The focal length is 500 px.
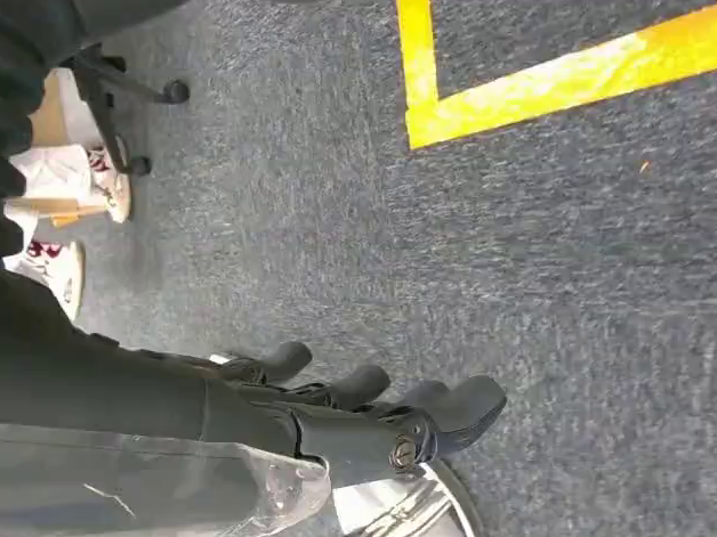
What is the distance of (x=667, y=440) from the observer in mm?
577

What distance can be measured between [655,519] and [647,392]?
0.161m

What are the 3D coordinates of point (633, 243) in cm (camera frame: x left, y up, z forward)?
(-31.7, 2.9, 57.1)

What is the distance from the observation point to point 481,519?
79.0cm

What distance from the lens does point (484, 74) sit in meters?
0.672

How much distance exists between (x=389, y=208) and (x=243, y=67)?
0.499m

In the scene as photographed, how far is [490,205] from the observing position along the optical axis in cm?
69.6

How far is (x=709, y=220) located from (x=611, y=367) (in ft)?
0.670

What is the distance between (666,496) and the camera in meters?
0.586

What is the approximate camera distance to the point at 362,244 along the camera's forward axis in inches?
34.84

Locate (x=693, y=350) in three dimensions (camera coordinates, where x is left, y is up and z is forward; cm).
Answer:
(-36.9, -9.1, 54.4)

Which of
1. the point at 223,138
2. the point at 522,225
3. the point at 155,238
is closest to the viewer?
the point at 522,225

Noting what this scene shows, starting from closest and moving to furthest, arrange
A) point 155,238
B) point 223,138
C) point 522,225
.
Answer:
point 522,225, point 223,138, point 155,238

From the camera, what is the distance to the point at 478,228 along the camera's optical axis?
0.713 meters

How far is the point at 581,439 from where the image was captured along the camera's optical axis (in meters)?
0.652

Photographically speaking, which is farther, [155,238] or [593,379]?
[155,238]

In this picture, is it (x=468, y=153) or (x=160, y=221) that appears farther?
(x=160, y=221)

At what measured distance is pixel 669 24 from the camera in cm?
51.8

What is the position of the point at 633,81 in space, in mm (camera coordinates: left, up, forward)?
(-304, 208, 549)

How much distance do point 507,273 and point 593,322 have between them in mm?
128

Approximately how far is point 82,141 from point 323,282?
3.821 feet

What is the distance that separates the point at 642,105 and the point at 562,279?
22.1 centimetres

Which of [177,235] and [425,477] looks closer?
[425,477]
